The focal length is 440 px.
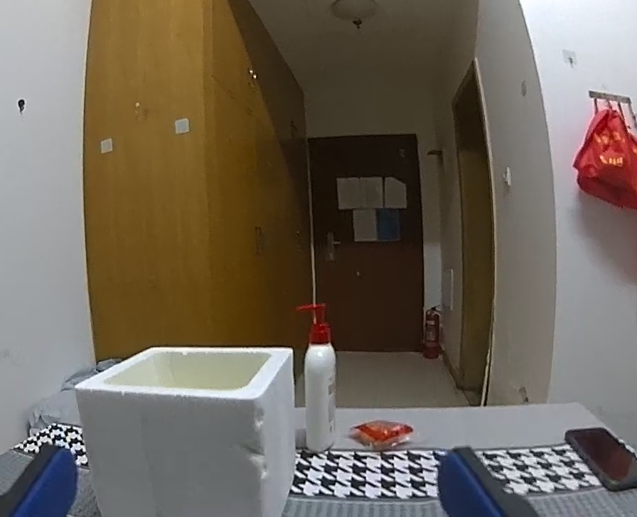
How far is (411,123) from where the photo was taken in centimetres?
396.6

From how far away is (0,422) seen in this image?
43.22 inches

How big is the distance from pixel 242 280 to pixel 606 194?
5.249 feet

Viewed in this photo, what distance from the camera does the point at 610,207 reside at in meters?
1.308

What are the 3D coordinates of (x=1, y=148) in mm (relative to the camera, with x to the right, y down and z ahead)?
(-1076, -434, 1195)

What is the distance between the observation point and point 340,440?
1.915ft

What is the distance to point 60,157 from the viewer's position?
5.020 feet

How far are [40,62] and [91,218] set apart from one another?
729 mm

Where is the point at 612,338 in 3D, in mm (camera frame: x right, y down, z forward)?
(1089, 238, 1313)

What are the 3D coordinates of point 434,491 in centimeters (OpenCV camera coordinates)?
(14.1, 25.8, 43.5)

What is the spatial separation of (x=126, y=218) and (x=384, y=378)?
2.330 metres

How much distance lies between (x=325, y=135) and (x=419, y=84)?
106.5cm

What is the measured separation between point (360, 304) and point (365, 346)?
1.344 ft

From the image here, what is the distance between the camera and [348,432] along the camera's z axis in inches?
24.13

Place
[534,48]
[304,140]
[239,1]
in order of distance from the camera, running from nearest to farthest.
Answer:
1. [534,48]
2. [239,1]
3. [304,140]

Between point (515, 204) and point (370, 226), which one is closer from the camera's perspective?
point (515, 204)

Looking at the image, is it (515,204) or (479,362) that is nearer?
(515,204)

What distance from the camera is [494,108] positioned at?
1.968 meters

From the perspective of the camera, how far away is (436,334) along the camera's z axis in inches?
149.51

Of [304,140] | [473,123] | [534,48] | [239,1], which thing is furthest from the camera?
[304,140]

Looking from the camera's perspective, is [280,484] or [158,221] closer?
[280,484]

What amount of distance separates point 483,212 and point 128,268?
224.0 cm

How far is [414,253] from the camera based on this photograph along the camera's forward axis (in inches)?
157.68
